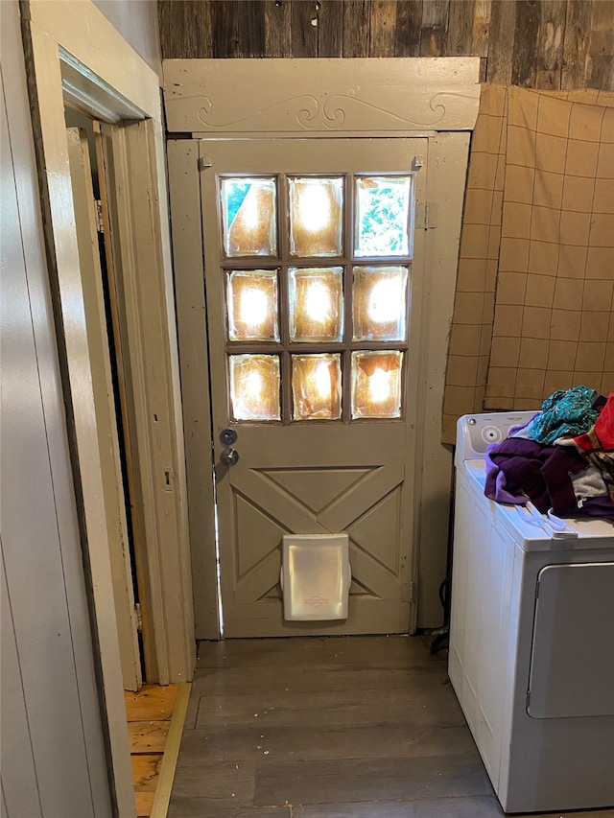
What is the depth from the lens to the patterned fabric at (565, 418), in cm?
174.3
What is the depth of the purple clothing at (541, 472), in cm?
168.7
